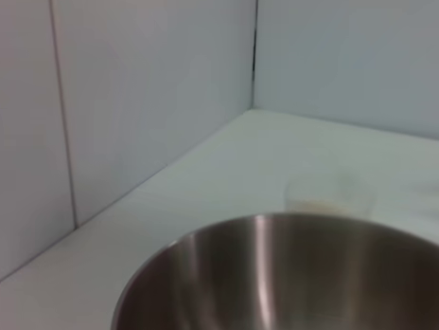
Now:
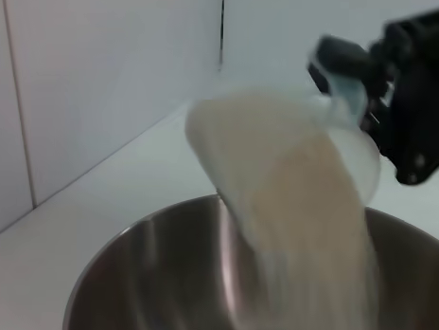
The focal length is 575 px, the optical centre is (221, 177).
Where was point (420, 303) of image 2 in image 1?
out of view
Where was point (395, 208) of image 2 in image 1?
[423, 234]
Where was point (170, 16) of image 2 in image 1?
[206, 50]
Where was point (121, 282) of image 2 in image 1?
[165, 293]
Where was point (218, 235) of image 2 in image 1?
[254, 253]
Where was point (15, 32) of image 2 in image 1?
[68, 63]
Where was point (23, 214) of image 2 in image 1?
[66, 233]
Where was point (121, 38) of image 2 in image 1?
[161, 70]
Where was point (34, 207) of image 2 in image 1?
[76, 227]
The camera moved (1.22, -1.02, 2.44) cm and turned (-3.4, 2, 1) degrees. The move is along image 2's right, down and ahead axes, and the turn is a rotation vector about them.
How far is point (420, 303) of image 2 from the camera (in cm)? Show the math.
Match in image 1: out of view, so can't triangulate
Depth by eye ≈ 35.4 cm
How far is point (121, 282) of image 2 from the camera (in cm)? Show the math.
Match in image 1: (165, 293)
Lens distortion: small
With the camera's turn undone = (165, 293) rotated by (3.4, -2, -1) degrees = (147, 259)
Disparity in x = 147 − 121 = 26 px
Pixels from centre = 147 − 221 = -74 px
Depth = (focal length × move right − pixels from centre × move ahead) / disparity = (575 × 1.22 − (-74) × 2.44) / 26 = (701.5 − (-180.56)) / 26 = 882.06 / 26 = 33.9 cm
